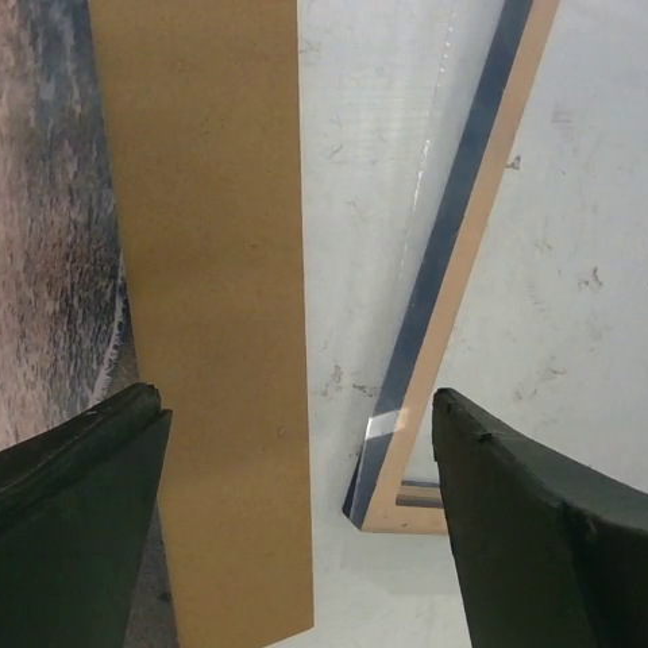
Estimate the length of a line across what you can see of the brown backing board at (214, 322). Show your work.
Actual size ≈ 7.1 cm
Edge pixels: (134, 325), (302, 320)
Size in the image = sqrt((302 - 134)^2 + (325 - 320)^2) = 168 px
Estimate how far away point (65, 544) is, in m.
0.091
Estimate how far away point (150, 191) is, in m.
0.215
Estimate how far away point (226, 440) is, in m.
0.254
